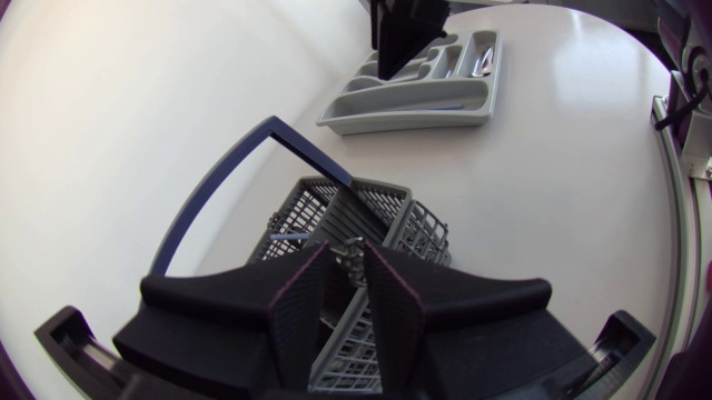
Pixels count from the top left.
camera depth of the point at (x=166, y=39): 20 in
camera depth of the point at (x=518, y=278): 7 in
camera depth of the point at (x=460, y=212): 10 in
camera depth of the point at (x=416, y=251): 7 in
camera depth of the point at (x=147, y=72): 19 in
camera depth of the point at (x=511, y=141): 11 in
